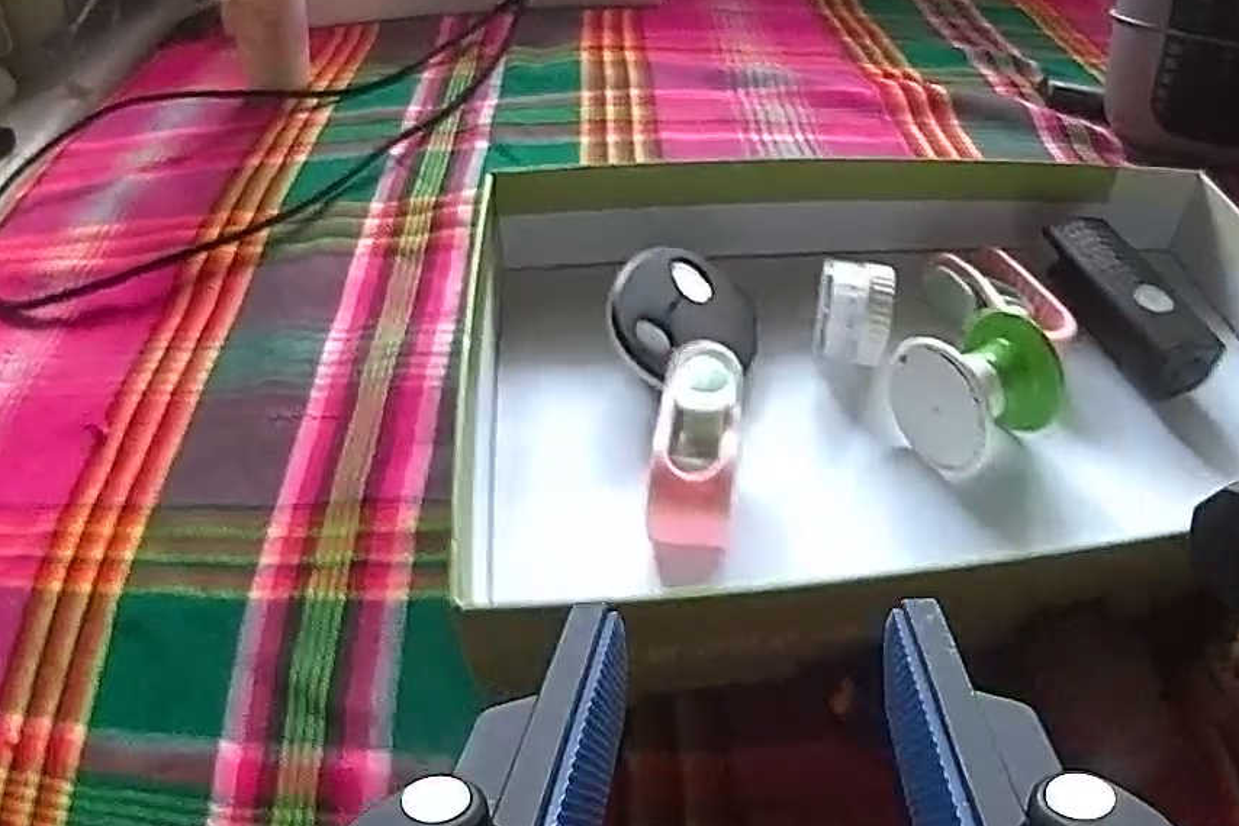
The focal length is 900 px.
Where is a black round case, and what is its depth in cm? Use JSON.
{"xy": [682, 309], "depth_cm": 22.4}
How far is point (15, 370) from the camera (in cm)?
21.8
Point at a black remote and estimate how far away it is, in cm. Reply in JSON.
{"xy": [1138, 307], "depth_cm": 24.0}
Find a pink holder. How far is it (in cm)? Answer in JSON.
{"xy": [694, 471], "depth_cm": 19.0}
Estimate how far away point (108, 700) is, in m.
0.152
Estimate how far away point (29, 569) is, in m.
0.170
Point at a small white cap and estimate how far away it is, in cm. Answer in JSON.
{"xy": [850, 309], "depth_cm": 22.6}
